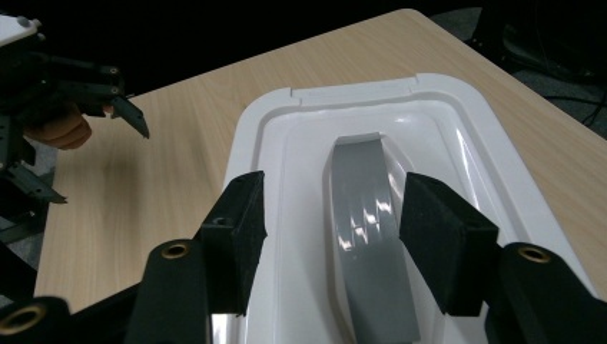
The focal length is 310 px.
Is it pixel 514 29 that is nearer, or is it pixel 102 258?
pixel 102 258

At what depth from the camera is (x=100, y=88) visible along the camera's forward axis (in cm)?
28.4

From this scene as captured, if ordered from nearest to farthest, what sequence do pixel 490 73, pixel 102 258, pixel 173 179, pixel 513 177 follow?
1. pixel 513 177
2. pixel 102 258
3. pixel 173 179
4. pixel 490 73

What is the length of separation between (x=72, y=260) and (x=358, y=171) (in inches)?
12.76

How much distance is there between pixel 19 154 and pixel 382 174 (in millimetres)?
286

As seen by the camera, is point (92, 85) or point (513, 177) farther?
point (92, 85)

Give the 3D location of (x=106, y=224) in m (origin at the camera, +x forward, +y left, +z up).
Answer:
(0.343, 0.218, -0.057)

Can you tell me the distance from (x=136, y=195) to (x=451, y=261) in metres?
0.370

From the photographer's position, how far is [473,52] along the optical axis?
17.71 inches

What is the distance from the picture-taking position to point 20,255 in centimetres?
113.6

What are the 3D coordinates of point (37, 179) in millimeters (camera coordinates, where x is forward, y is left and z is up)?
(243, 209, -5)

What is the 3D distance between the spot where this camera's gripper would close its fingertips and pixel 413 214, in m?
0.030

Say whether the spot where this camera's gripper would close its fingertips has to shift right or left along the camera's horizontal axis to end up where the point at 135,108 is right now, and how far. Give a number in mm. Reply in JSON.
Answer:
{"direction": "left", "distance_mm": 163}

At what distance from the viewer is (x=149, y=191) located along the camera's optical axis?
36.5 centimetres

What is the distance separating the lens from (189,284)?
5.6 cm

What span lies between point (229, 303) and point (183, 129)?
38.8 cm

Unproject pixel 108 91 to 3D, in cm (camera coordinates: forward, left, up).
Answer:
(28.4, 17.9, 7.6)

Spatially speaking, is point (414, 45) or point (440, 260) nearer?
point (440, 260)

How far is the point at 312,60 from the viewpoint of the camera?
0.482 metres

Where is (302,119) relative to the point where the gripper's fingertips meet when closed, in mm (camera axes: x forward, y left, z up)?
(126, 9, 49)

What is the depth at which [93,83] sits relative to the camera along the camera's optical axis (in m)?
0.286

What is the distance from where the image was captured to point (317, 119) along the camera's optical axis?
23.7cm

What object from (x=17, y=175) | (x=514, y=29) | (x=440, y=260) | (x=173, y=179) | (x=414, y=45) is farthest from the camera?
(x=514, y=29)

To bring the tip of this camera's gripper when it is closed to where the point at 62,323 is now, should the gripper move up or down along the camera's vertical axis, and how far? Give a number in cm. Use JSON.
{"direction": "down", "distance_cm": 1.7}

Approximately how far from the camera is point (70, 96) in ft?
0.917

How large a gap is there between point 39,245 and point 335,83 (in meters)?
1.316

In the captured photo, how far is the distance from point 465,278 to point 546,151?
0.344m
